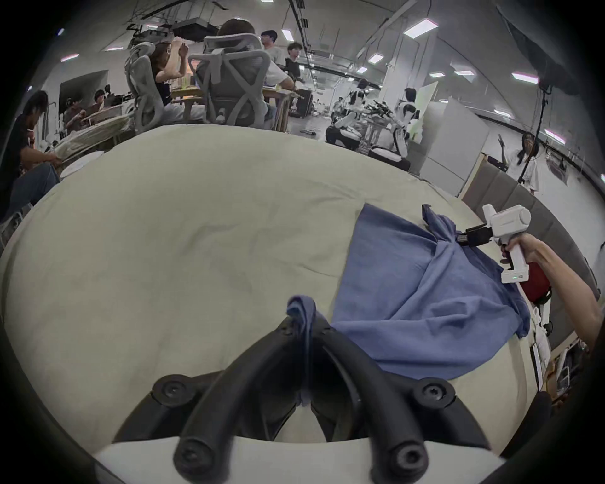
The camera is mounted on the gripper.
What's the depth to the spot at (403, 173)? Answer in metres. about 0.780 m
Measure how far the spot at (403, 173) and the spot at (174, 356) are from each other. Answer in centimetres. about 101.7 cm
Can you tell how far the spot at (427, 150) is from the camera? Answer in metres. about 2.364 m
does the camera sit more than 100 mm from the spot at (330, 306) yep
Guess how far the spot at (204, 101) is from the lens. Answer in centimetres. about 76.8 cm
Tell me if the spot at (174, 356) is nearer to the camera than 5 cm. nope
